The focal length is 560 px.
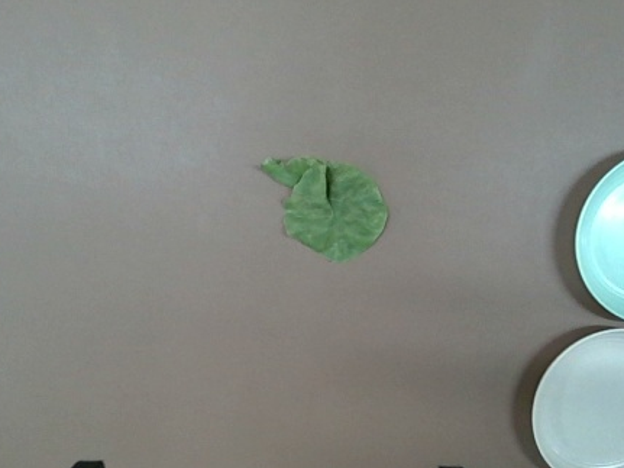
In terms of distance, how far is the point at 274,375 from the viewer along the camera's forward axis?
0.646m

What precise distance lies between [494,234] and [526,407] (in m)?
0.213

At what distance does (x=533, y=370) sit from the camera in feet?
2.144

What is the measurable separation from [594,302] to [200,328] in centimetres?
45.9

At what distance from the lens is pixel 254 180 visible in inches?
24.88

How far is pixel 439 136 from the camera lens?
0.635m

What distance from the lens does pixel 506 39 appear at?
0.631 meters

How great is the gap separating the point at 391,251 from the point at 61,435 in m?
0.445

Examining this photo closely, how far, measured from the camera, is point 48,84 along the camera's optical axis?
62.0 cm

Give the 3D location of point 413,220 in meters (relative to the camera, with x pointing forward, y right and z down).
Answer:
(0.640, 0.115, -0.014)

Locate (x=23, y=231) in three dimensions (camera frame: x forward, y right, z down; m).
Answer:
(0.628, -0.324, -0.003)

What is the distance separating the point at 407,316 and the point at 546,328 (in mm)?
165

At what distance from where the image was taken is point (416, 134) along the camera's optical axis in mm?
634

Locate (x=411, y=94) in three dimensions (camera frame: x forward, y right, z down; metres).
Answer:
(0.631, 0.110, -0.151)

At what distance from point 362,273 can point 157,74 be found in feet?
1.030

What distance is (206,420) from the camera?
64.7cm

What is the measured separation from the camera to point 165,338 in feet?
2.099

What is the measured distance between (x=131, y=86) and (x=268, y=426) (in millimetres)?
416
